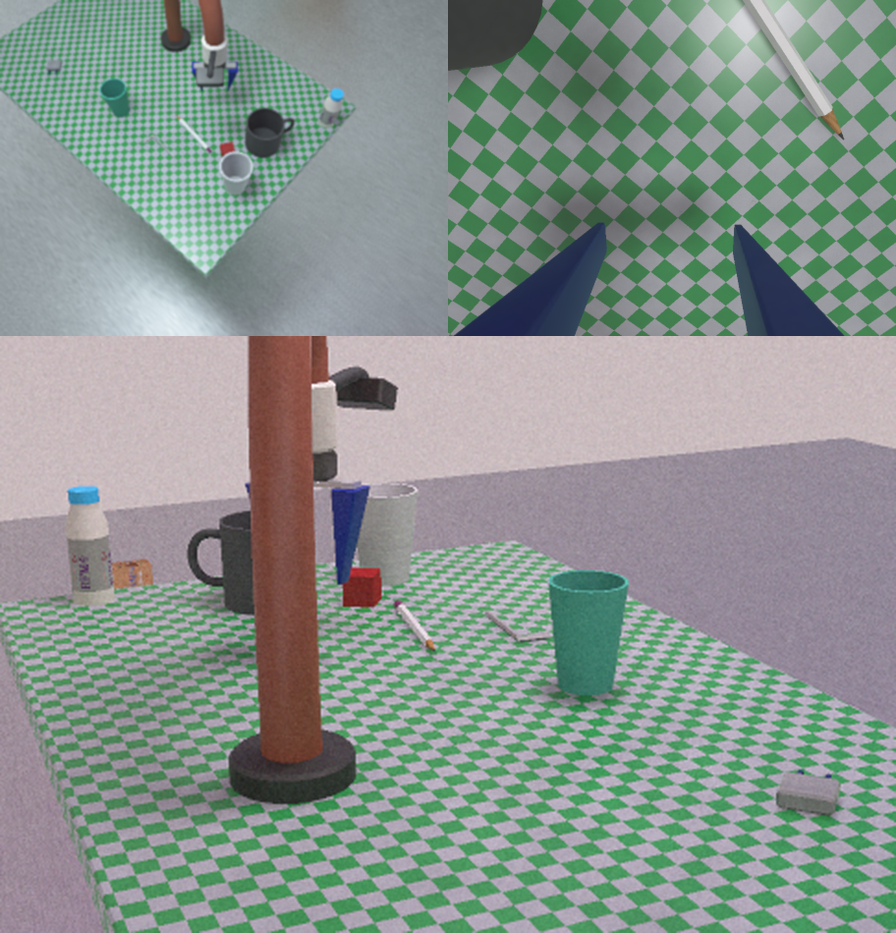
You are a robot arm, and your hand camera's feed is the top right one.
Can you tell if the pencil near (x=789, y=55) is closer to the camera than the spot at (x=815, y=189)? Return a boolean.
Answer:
true
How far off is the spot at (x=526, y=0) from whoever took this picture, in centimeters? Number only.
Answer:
17.4
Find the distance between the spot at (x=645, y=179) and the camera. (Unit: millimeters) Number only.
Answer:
228
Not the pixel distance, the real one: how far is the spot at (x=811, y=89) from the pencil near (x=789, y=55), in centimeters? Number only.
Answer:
2.4
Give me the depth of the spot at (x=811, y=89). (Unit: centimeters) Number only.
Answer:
19.3
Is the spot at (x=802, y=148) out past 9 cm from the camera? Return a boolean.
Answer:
true
